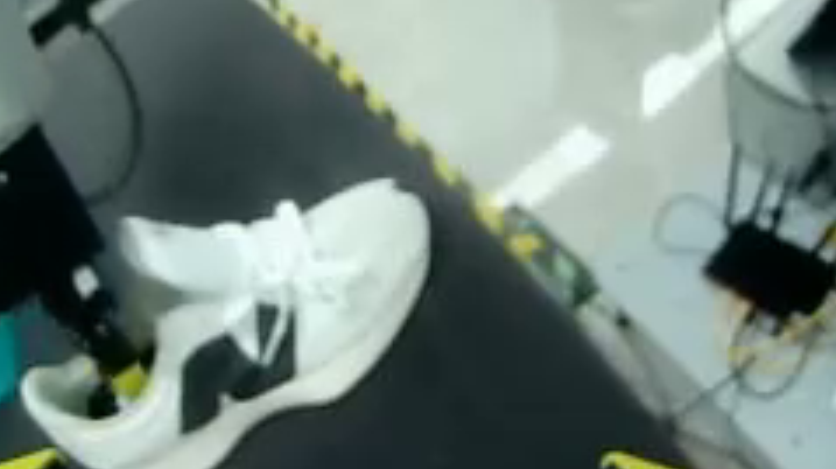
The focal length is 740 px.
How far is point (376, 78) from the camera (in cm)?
196.8
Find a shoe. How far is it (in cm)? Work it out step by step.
Position in the image: (292, 302)
Edges: (41, 428), (415, 200)
Span in pixels = √((415 - 41)² + (428 - 200)²) = 438 px
Actual span ≈ 28.5 cm
Depth = focal length · actual span / span in pixels = 740 · 28.5 / 438 = 48.2 cm
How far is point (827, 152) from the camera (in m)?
0.938
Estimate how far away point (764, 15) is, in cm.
147.8
